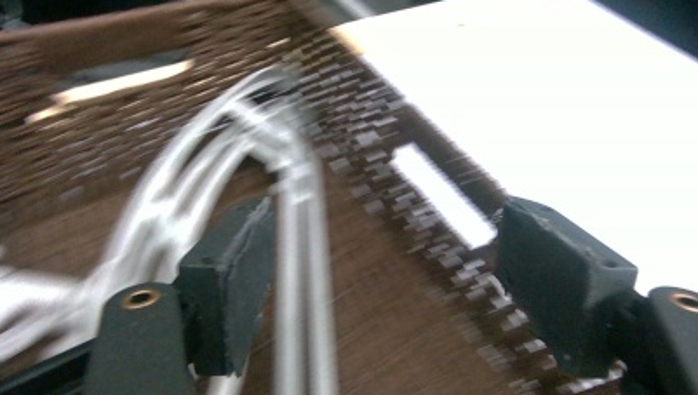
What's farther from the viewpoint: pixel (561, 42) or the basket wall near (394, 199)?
Ranking pixel (561, 42) and the basket wall near (394, 199) by depth, the farther comes out as pixel (561, 42).
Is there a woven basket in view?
Yes, a brown woven basket is in view.
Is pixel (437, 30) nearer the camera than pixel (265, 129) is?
no
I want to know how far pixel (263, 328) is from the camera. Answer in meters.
The camera sees pixel (263, 328) at a depth of 0.243 m.
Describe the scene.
A blurry view looks down into a brown woven basket with slots in its sides. Looped white cords or strips lie inside it, and a bright white area is beyond the basket on the right. Two dark gripper fingers reach in from the bottom of the view.
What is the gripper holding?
Nothing that can be seen.
